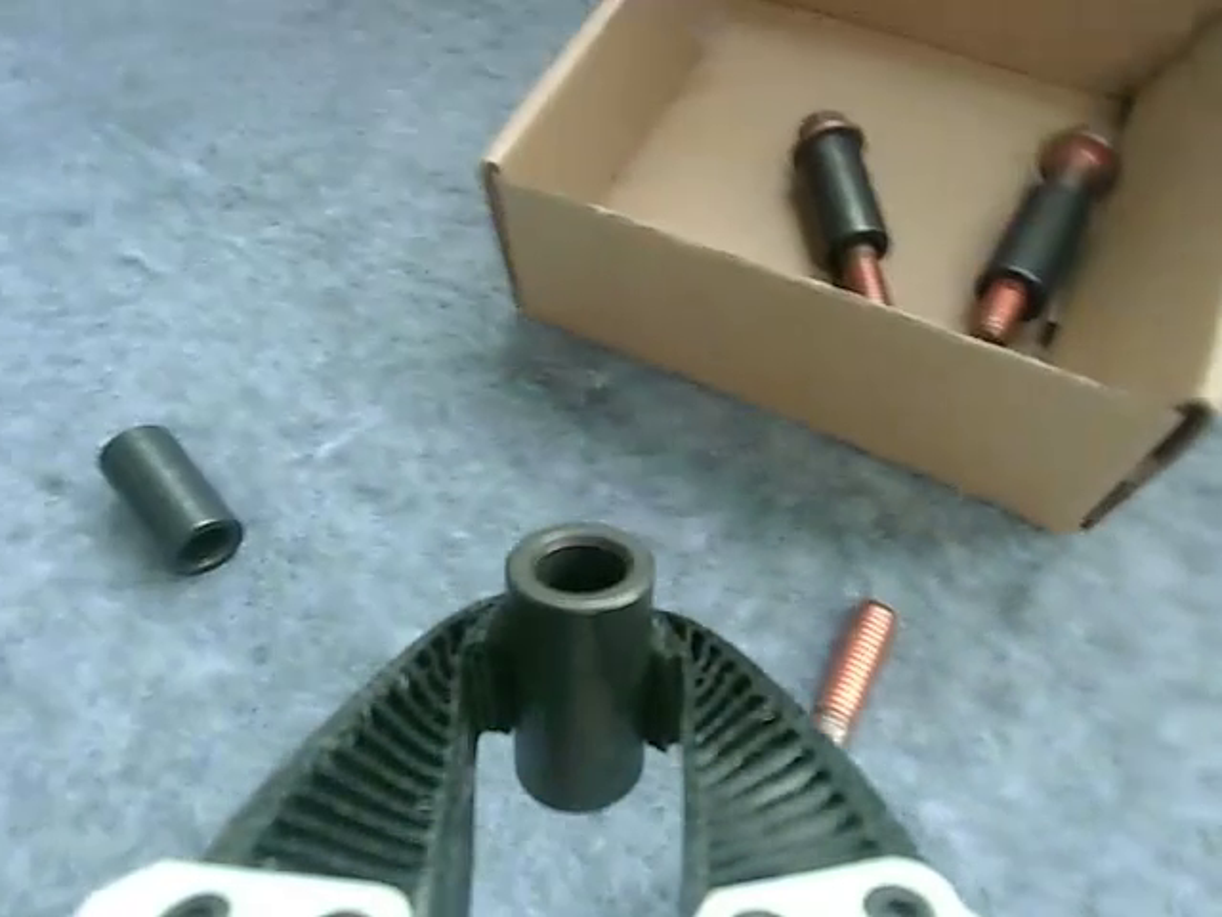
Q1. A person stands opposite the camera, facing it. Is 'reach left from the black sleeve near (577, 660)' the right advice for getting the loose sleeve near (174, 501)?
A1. no

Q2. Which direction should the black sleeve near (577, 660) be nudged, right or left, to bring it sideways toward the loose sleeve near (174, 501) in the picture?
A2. left

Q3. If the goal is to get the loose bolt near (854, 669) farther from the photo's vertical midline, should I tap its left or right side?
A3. left

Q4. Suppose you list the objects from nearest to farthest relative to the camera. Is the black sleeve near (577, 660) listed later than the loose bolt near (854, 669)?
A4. no

